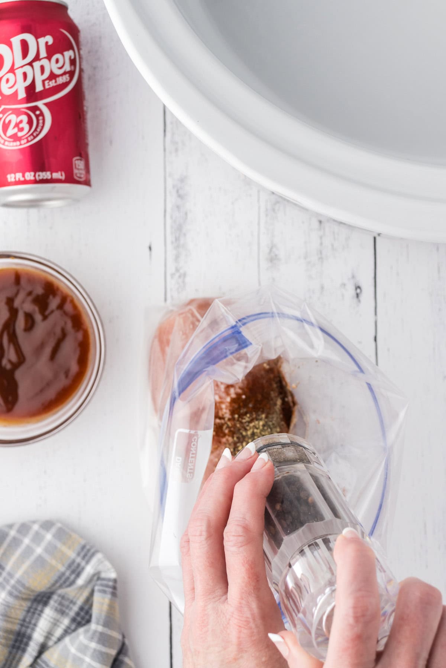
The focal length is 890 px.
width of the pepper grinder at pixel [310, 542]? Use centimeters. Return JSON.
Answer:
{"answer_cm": 4.6}
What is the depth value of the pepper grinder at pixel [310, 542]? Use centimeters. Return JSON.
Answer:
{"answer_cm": 39.5}
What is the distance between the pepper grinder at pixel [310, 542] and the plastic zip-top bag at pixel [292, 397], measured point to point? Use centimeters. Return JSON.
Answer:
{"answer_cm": 16.4}
